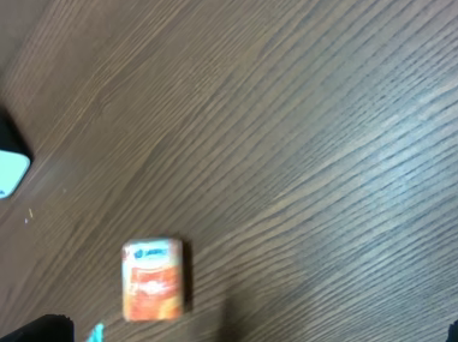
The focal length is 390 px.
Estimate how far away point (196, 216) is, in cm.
38.5
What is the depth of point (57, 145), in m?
0.488
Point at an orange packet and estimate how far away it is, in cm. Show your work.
Pixel: (153, 255)
Endpoints: (152, 240), (152, 319)
Span in the image = 319 - 240 = 79 px
Actual span ≈ 7.8 cm
Distance from the camera = focal length × actual span / span in the image = 390 × 7.8 / 79 = 38.5 cm
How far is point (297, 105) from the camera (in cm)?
32.9
